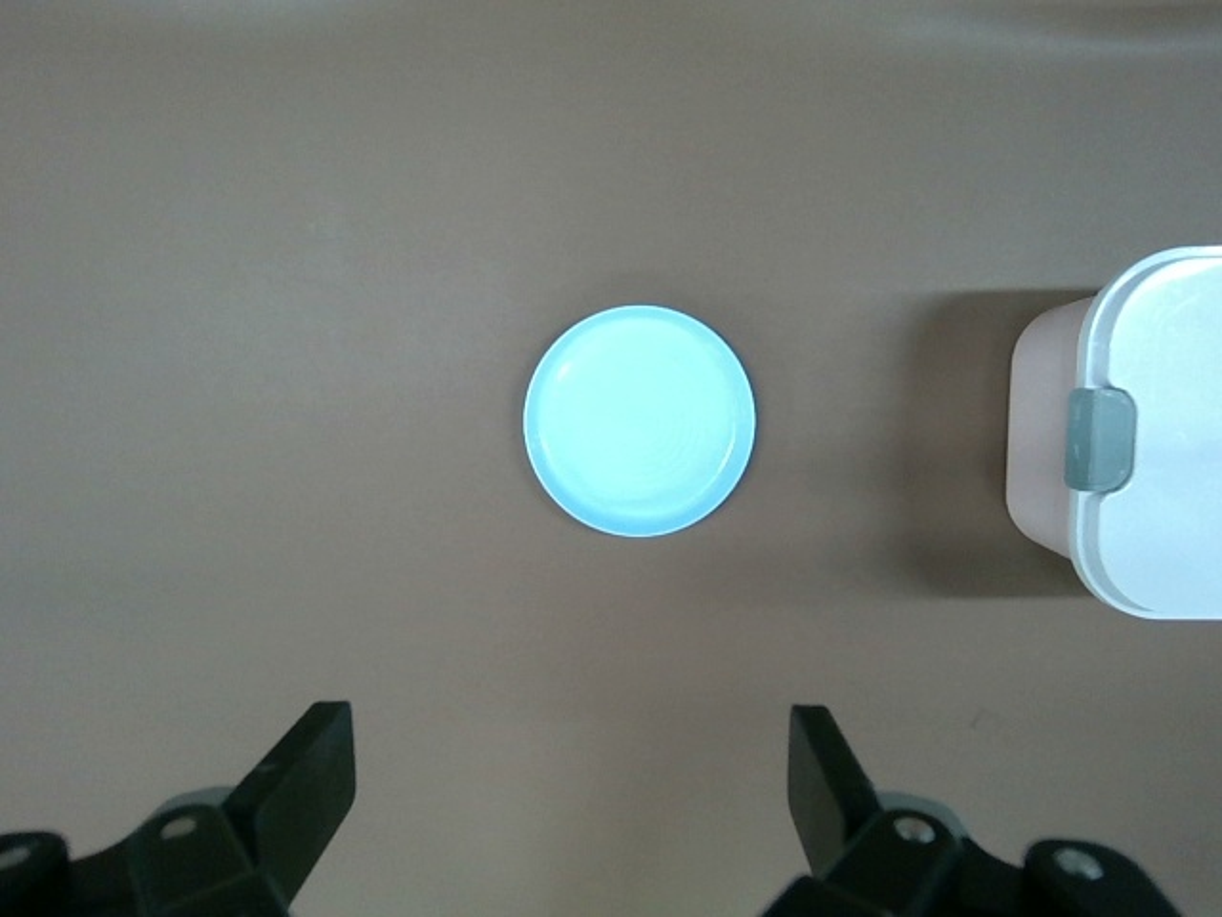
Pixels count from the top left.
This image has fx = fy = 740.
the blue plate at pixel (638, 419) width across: 18.6 centimetres
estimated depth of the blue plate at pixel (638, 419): 60.7 centimetres
